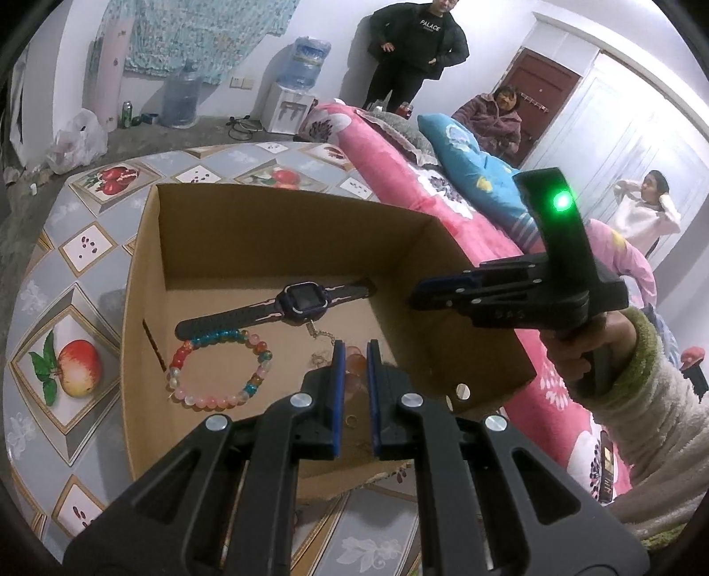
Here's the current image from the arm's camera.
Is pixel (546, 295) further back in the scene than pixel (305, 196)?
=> No
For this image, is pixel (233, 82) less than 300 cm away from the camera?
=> Yes
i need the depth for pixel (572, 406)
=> Estimated at 31.8 cm.
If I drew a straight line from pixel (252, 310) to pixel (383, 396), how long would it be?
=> About 20.3 cm apart.
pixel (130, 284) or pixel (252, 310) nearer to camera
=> That's pixel (130, 284).
